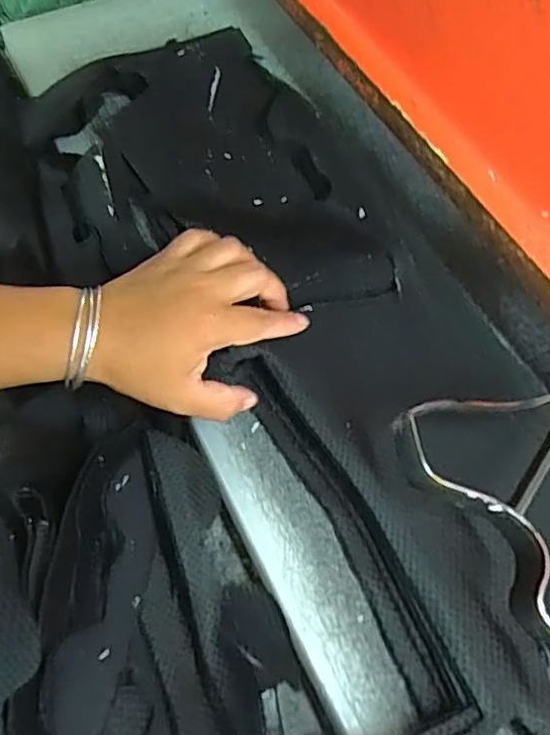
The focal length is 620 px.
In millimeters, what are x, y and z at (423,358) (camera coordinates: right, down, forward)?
(104, -10, 463)

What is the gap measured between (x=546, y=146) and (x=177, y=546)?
35.2cm

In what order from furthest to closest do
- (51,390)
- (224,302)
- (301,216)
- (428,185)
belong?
(428,185) > (301,216) > (51,390) > (224,302)

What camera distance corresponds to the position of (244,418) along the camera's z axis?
1.484 ft

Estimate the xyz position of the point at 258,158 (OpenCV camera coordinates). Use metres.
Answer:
(-0.014, -0.180, 0.512)

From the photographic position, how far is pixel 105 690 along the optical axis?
0.377 meters

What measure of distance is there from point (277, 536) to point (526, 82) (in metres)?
0.337

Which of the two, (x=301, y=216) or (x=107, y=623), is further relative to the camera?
(x=301, y=216)

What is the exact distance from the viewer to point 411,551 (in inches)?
16.37

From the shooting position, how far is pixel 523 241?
44.5 centimetres

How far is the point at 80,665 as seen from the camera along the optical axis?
374 millimetres

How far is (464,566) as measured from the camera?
1.375 feet

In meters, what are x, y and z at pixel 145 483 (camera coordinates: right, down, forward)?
(-0.090, 0.078, 0.433)

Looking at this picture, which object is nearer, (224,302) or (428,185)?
(224,302)

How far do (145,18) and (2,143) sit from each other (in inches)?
8.25

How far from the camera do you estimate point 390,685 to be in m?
0.412

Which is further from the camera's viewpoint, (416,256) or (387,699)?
(416,256)

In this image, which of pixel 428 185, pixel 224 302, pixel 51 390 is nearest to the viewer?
pixel 224 302

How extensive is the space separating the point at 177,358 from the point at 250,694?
0.217m

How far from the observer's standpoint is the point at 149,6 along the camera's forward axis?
0.575 meters

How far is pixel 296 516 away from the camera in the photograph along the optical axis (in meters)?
0.438

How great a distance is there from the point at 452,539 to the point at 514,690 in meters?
0.080

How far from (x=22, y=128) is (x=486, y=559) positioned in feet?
1.568
